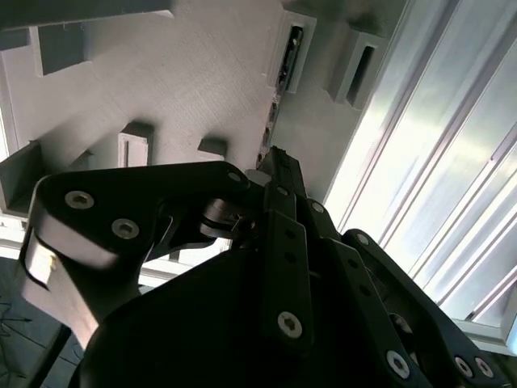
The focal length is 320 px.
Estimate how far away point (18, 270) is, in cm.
8.5
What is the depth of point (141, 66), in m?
0.18
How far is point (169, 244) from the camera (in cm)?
10.4
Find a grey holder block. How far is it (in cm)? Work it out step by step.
Location: (359, 61)
Opposite edges: (345, 101), (369, 33)
Apparent span = √((369 − 345)² + (101 − 33)²) = 72 px
Real span ≈ 3.6 cm
Depth = focal length × real span / apparent span = 320 × 3.6 / 72 = 16.0 cm
